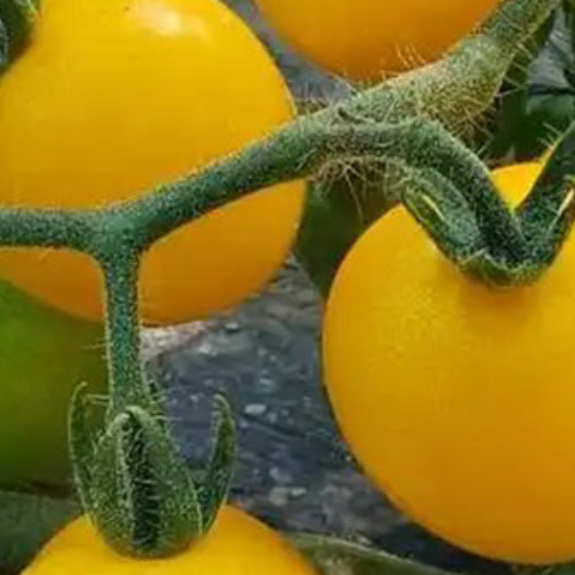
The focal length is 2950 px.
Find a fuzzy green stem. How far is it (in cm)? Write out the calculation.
Position in the image: (124, 330)
Edges: (121, 249), (126, 409)
Apparent size = sqrt((126 - 121)**2 + (409 - 249)**2) = 160 px
Real size ~ 1.2 cm
Distance = focal length * real size / apparent size = 2950 * 1.2 / 160 = 22.1 cm
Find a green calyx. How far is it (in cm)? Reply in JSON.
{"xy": [503, 223], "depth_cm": 21.5}
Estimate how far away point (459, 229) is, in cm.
21.6
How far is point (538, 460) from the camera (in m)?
0.22
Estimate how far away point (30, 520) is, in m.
0.26
